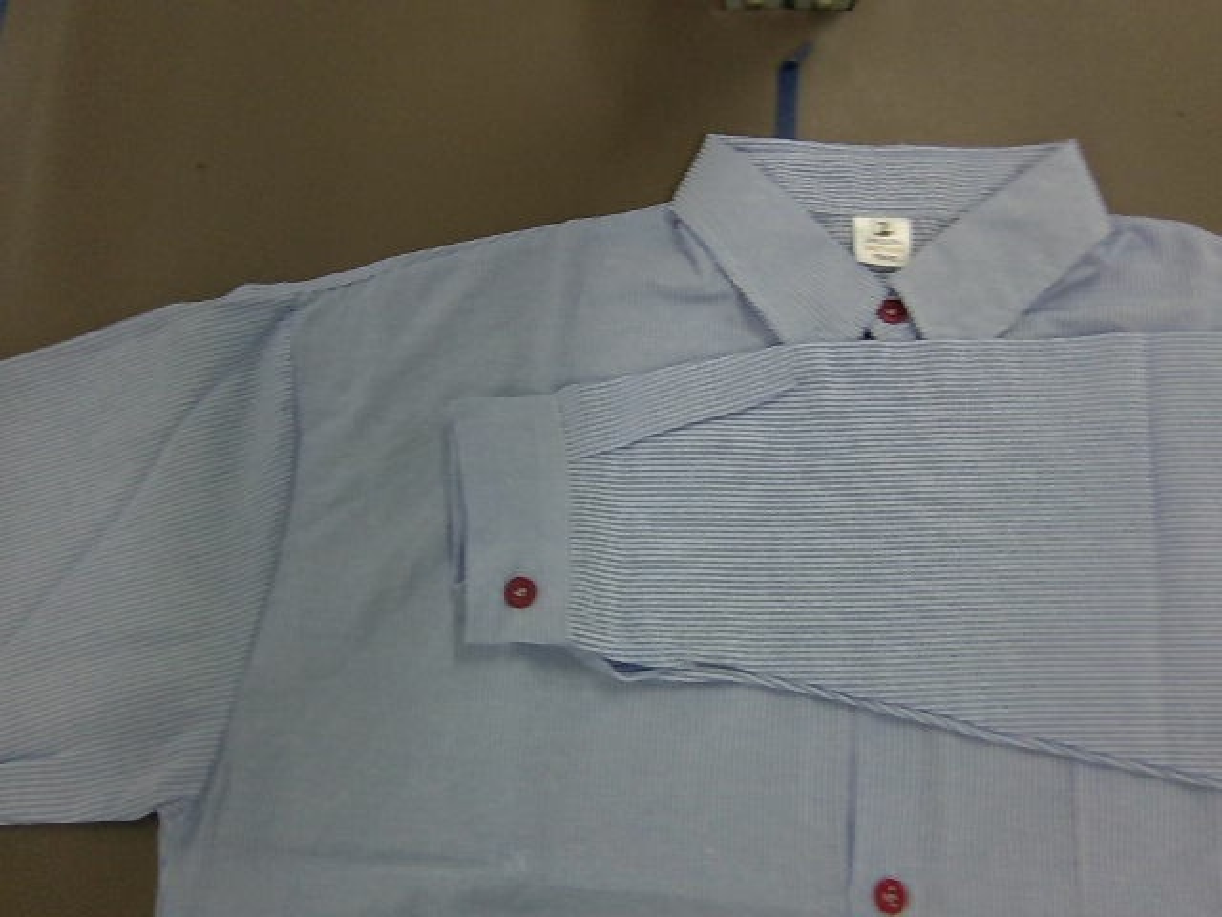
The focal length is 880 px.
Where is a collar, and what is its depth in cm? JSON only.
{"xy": [1024, 205], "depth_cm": 39.3}
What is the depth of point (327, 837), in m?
0.344
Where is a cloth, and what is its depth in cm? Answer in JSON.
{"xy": [239, 660], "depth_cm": 36.2}
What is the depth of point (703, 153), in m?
0.406
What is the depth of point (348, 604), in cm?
36.7
